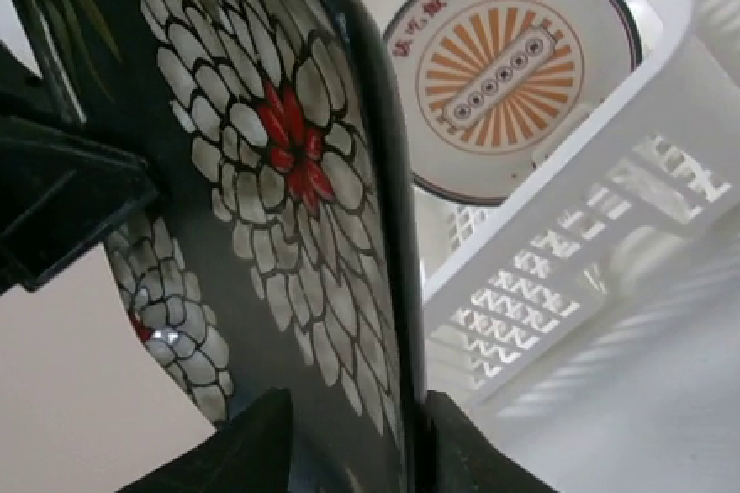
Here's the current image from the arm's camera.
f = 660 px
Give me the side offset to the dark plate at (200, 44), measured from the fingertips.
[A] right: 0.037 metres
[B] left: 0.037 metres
[B] left: 0.037 metres
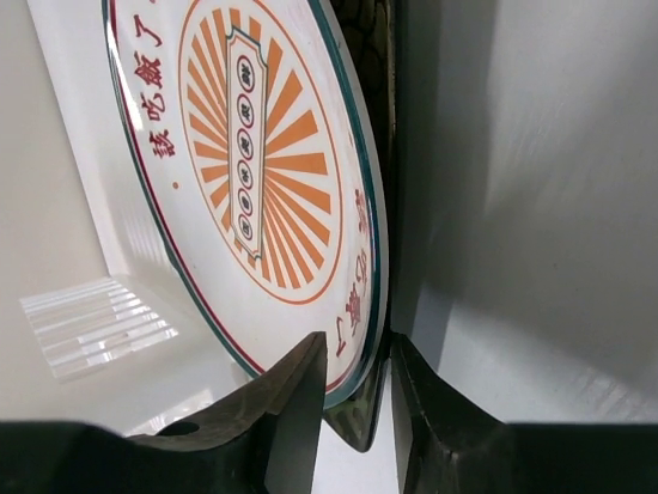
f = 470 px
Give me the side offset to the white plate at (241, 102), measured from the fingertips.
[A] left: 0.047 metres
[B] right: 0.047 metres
[A] left: 0.047 metres
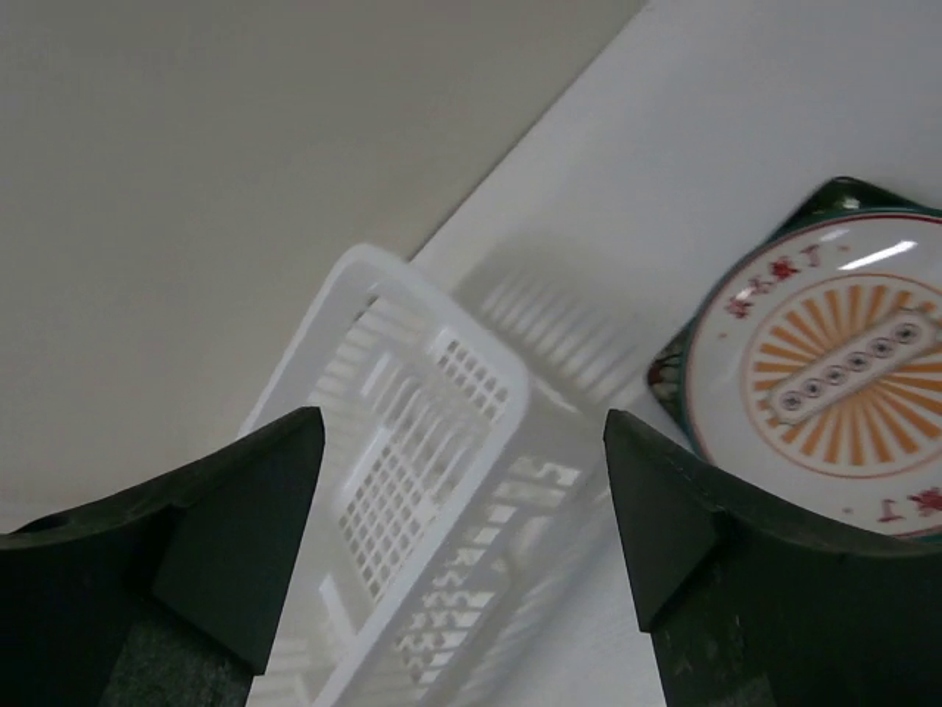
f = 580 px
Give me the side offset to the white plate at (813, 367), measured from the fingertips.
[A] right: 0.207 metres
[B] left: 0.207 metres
[A] right: 0.207 metres
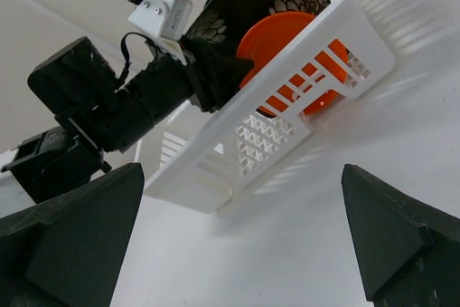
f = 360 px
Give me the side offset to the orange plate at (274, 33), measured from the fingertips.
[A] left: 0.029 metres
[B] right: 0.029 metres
[B] right: 0.029 metres
